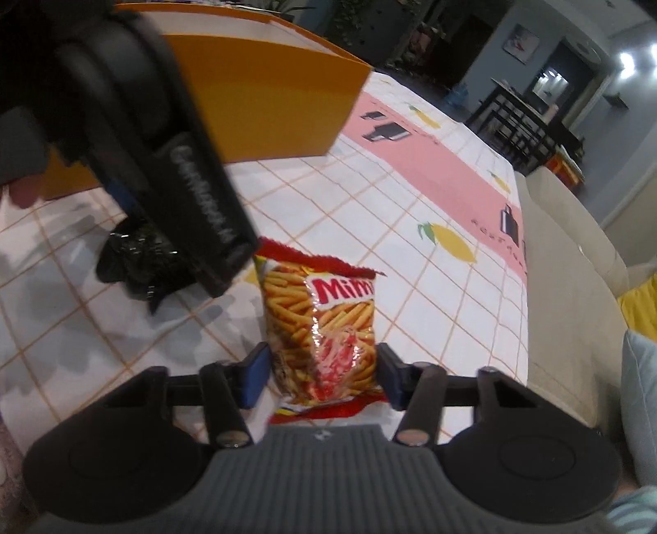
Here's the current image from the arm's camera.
Input: For this image, is the red stick-snack bag near (324, 324) less than 200 mm away from the camera? (yes/no)
Output: yes
Input: How far does pixel (256, 416) lie from the point of view of this shot, in mm? Digits only.
Output: 108
Input: Find out if pixel (120, 282) is farther than 75 mm from the camera
(yes/no)
Output: yes
Input: Out of pixel (290, 229) and pixel (241, 297), which one is the farther away?
Output: pixel (290, 229)
Input: Depth reading at pixel (491, 314), in mm? Digits only.
Output: 216
Input: Would you say pixel (308, 139) is behind pixel (183, 49), depth-wise, from the camera's view? (yes/no)
Output: yes
Input: How far is pixel (290, 229) to the red stick-snack bag near (324, 324), in mm? Digits only.
Output: 90
